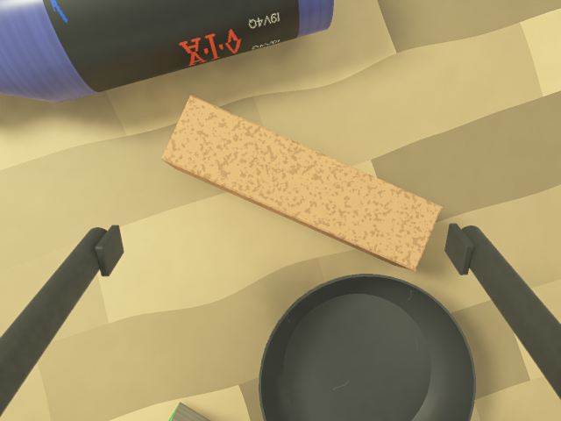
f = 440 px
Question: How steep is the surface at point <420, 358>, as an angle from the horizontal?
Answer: Around 0 deg.

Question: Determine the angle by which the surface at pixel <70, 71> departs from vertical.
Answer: Around 28 deg.

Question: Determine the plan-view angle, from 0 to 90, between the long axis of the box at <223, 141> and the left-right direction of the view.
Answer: Around 24 deg.

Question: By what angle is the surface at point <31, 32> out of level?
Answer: Around 31 deg.

